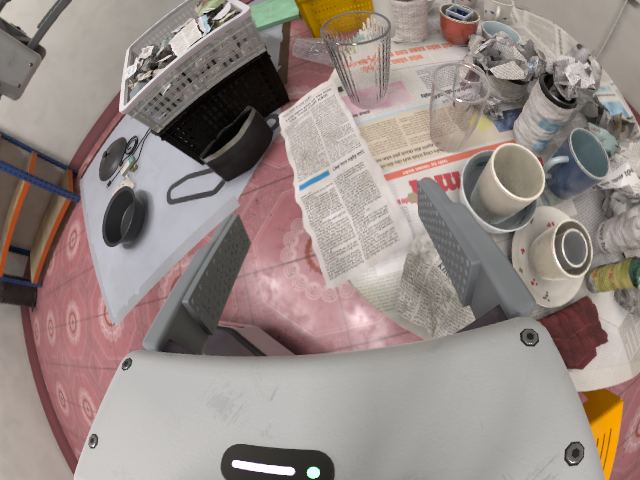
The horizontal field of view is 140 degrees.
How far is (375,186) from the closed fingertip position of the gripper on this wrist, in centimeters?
21.5

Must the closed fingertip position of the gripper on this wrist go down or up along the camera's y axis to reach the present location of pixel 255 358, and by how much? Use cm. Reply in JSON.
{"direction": "down", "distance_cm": 4.0}

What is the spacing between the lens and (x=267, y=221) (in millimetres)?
740

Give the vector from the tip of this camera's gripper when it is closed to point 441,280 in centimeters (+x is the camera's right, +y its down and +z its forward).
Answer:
(13.5, 6.1, 13.1)

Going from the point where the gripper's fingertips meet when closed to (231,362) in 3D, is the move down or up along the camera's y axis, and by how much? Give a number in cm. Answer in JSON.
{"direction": "down", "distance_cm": 4.1}

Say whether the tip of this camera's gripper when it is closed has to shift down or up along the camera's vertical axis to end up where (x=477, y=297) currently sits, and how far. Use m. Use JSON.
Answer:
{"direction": "down", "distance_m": 0.035}

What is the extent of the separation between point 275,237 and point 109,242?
739 mm

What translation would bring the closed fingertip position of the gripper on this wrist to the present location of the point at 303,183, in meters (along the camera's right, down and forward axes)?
(-0.028, -0.066, 0.225)

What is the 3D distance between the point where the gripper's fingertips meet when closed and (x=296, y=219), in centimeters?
57.8

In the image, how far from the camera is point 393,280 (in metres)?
0.311

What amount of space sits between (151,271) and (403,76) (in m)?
0.975

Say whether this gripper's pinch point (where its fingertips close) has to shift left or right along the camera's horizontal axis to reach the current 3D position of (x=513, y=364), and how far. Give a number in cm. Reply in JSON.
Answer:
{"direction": "right", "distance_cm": 2.9}

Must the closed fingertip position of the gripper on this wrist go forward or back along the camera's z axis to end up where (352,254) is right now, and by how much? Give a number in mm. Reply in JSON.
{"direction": "forward", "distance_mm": 184}

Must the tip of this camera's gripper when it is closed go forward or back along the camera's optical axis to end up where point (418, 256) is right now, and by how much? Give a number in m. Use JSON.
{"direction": "forward", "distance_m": 0.155}

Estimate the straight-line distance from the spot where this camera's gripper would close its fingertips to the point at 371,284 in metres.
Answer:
0.194

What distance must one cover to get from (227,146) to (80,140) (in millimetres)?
1514

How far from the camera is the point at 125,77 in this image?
552 mm

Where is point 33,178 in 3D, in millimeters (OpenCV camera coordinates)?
(-1615, -347, 804)

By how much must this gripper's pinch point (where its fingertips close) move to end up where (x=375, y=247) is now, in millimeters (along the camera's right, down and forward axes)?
(65, 24, 177)

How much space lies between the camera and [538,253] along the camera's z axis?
9.16 inches
